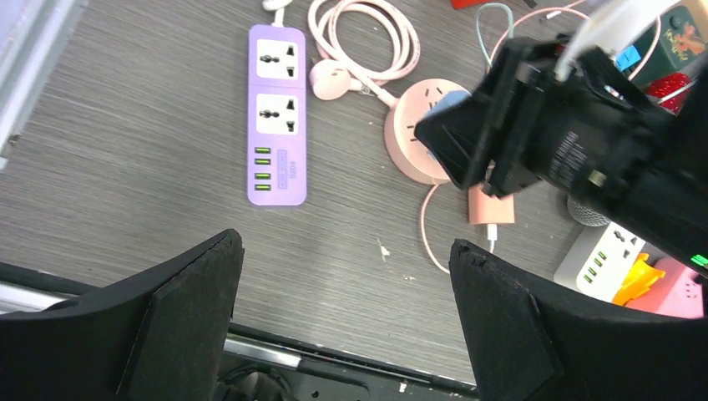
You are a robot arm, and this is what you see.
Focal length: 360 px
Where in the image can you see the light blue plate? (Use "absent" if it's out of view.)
absent
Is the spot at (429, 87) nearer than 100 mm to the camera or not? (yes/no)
no
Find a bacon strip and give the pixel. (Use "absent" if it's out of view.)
absent
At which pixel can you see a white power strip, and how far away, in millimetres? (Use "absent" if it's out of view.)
(601, 251), 380 mm
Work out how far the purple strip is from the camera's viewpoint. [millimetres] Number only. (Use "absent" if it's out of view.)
308
